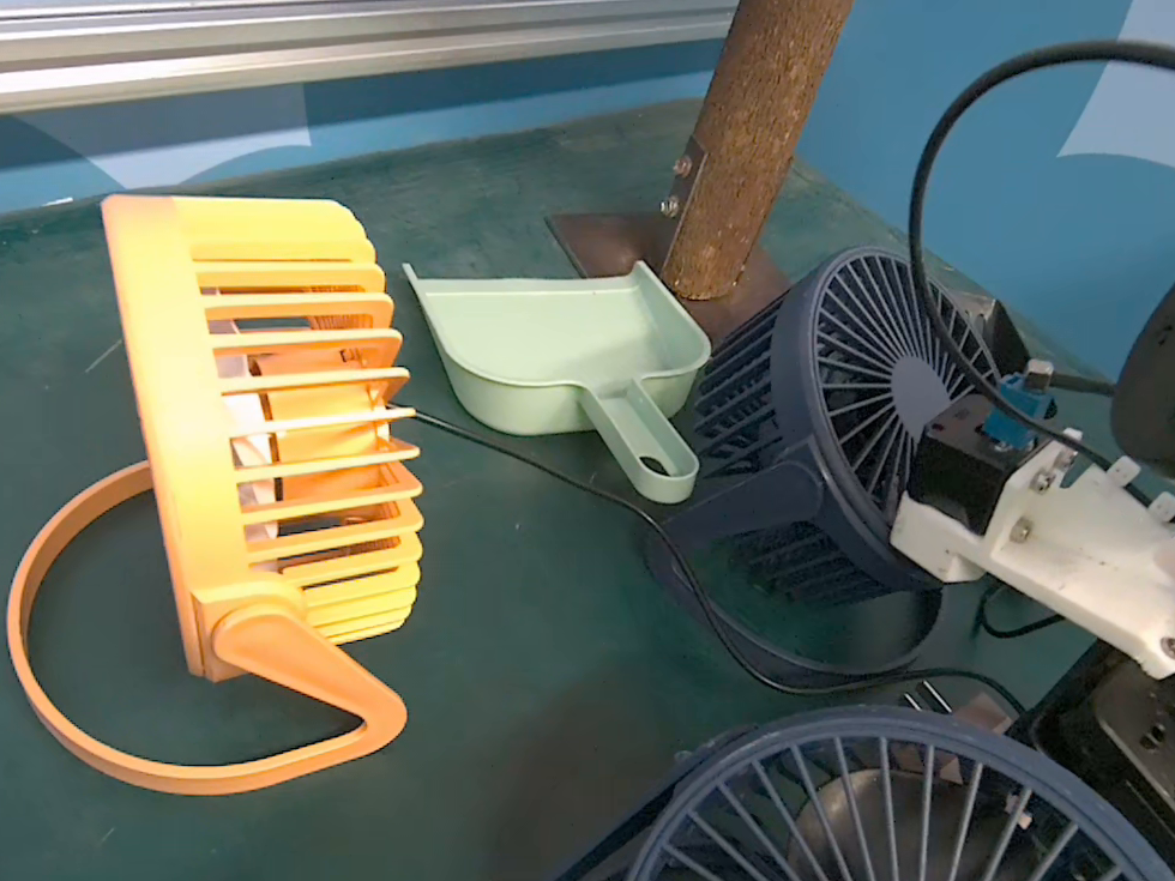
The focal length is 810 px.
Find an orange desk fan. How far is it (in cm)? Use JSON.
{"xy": [263, 343], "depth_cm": 19.1}
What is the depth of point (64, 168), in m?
0.396
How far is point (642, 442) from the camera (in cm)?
33.9
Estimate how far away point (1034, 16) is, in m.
0.515
